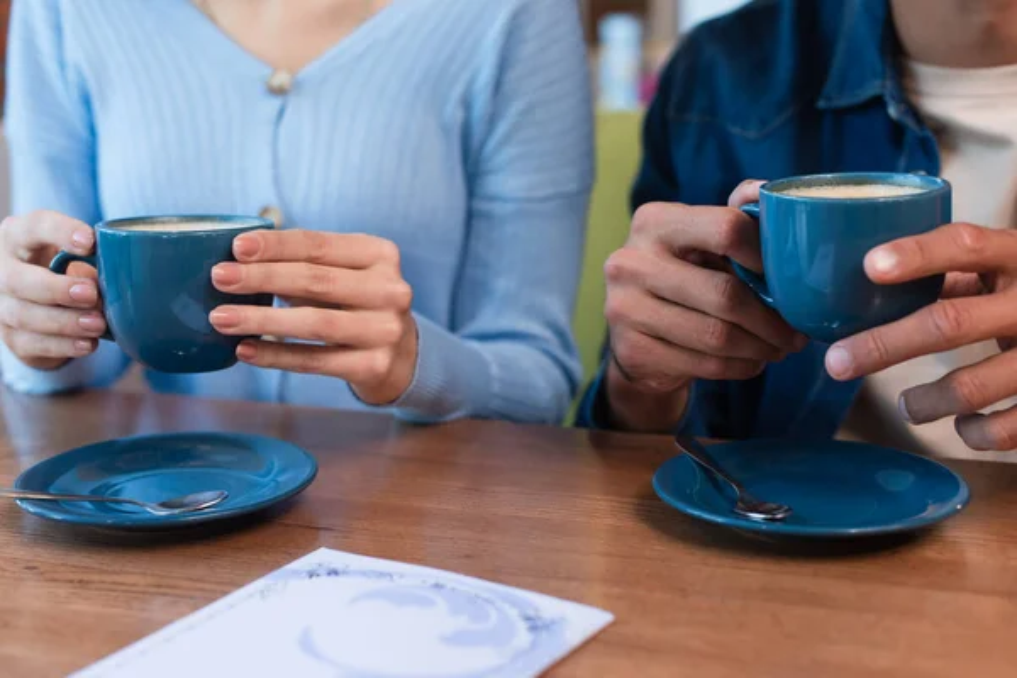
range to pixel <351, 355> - 37.6 in
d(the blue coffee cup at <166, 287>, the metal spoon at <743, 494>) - 11.7 in
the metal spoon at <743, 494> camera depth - 33.5 in
